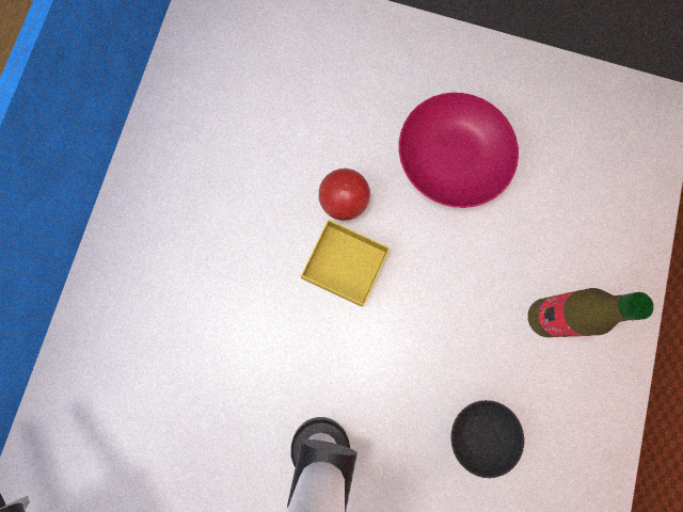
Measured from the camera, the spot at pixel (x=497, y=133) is 0.82 m away.
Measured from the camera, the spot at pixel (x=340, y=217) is 0.76 m away.
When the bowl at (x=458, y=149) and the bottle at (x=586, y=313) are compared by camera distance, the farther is the bowl.
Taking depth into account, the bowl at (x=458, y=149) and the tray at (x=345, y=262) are 0.26 m apart.
